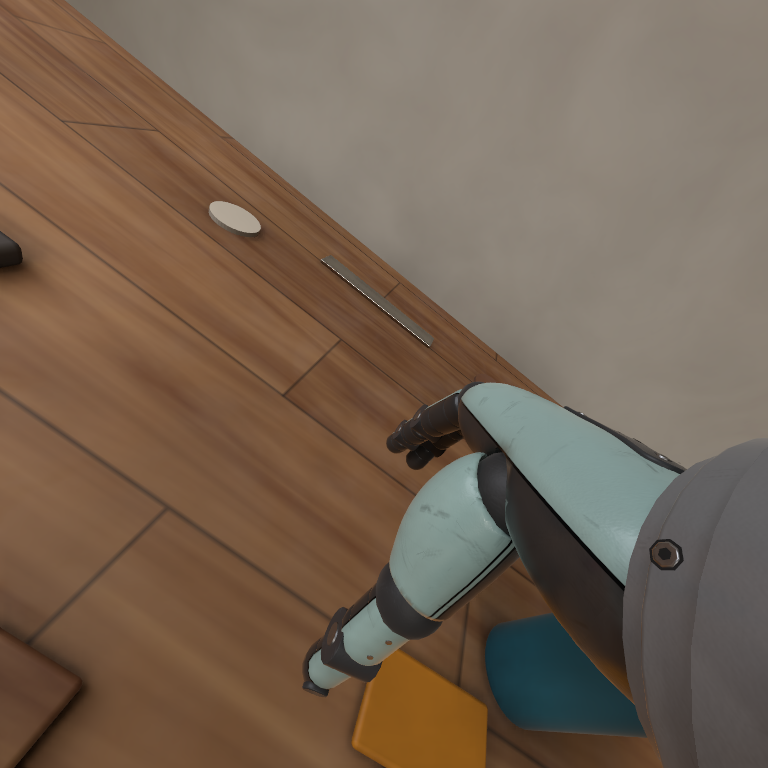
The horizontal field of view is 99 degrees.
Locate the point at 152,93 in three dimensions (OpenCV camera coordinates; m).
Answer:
(-0.358, -0.449, 0.505)

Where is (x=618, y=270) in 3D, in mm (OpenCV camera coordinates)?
(830, -402, 1157)

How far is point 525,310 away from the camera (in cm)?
133.0

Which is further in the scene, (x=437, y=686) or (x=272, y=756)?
(x=437, y=686)

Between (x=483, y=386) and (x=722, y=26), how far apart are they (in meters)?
1.397

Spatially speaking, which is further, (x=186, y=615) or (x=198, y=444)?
(x=198, y=444)

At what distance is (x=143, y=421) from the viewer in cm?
21.5

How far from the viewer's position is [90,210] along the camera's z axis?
29.9 cm

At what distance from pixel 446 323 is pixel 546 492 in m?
0.528

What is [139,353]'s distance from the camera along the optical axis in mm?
242

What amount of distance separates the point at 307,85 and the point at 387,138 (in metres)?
0.342

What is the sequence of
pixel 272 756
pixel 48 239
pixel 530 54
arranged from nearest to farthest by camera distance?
pixel 272 756
pixel 48 239
pixel 530 54

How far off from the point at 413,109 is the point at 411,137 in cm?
7.6

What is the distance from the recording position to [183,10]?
1174mm

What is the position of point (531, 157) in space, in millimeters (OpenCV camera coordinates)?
(484, -744, 1074)

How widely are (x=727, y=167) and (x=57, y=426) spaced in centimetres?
154.4

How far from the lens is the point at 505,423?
9.3cm

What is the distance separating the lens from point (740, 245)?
3.349ft

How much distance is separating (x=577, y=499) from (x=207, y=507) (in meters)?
0.213

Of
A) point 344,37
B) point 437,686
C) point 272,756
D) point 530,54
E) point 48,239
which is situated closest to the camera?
point 272,756

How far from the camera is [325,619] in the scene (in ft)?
0.663

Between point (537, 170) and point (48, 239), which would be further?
point (537, 170)

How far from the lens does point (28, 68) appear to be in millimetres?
377
